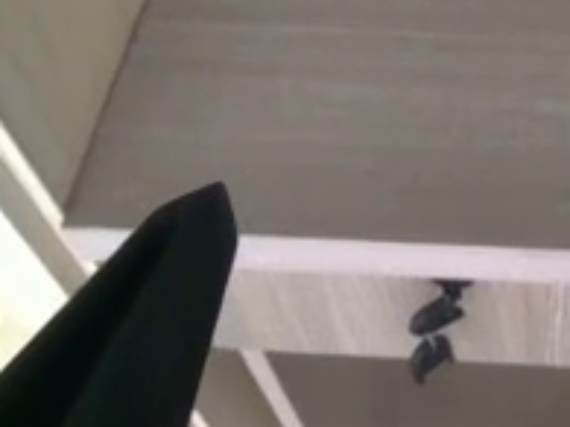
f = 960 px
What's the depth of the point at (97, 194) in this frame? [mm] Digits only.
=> 464
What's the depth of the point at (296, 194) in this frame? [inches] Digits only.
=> 17.4
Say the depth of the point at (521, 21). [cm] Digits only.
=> 48.2
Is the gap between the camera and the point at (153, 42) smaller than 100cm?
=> yes
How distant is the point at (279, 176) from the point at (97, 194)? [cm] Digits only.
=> 8.1
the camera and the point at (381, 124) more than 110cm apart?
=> no
